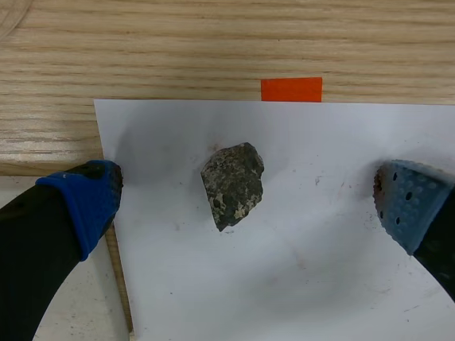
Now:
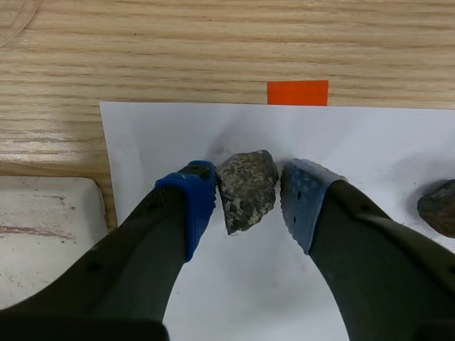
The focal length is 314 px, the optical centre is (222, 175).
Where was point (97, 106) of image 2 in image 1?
[91, 105]
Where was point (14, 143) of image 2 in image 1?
[8, 143]
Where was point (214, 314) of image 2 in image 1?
[211, 312]
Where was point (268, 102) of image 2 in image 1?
[262, 99]
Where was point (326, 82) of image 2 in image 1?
[320, 79]
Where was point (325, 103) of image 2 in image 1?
[319, 100]
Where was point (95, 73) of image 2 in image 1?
[87, 72]
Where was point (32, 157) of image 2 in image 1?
[26, 157]
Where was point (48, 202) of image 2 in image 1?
hidden
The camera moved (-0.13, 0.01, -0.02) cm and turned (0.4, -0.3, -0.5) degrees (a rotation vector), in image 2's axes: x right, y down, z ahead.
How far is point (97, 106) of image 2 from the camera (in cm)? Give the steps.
In image 1: (91, 105)
Lens distortion: small
With the camera's turn undone = (91, 105) rotated by (-0.4, 0.3, 0.5) degrees = (94, 106)
Shift in x = 94 - 97 = -3 px, too small to triangulate
Depth by eye: about 11.2 cm
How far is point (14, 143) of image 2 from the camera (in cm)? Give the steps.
In image 1: (8, 143)
Lens distortion: small
With the camera's turn undone = (8, 143) rotated by (-0.4, 0.3, 0.5) degrees = (11, 143)
Shift in x = 11 - 14 = -3 px, too small to triangulate
Depth by eye: about 12.0 cm
